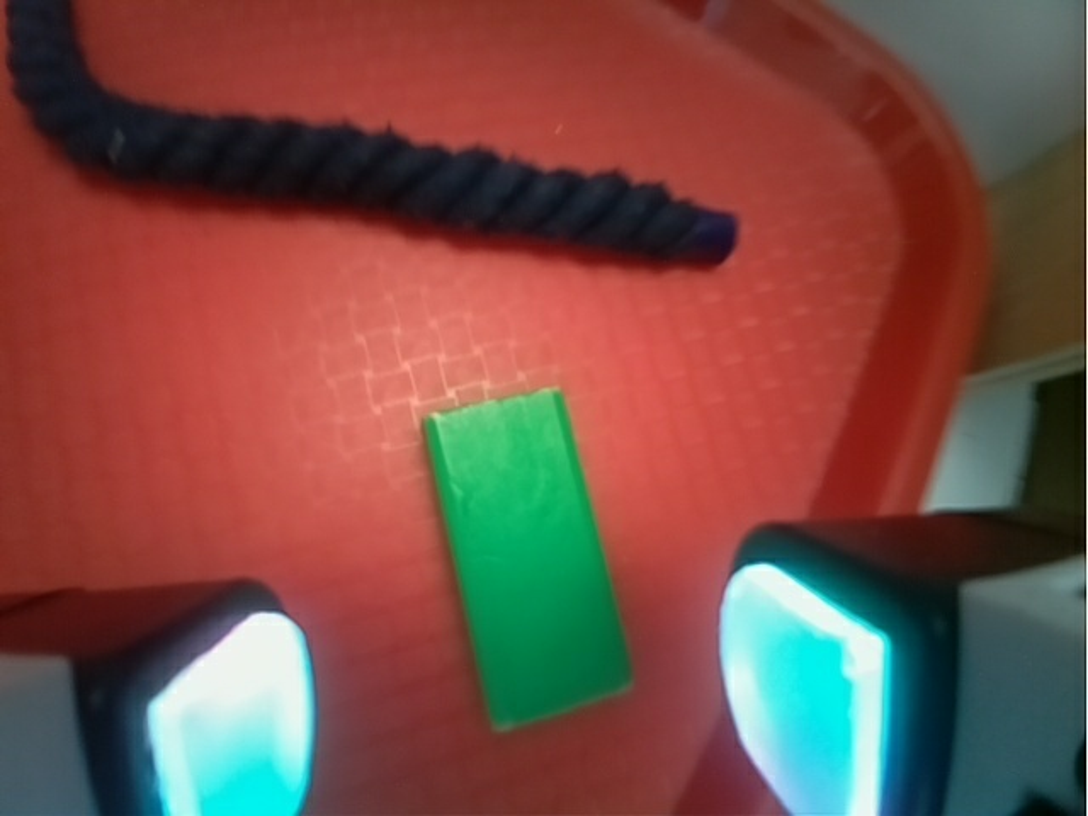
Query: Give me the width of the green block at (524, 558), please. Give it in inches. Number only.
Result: 1.1
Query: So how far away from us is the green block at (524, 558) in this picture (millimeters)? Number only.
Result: 107
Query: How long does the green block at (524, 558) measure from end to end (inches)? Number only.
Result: 2.4
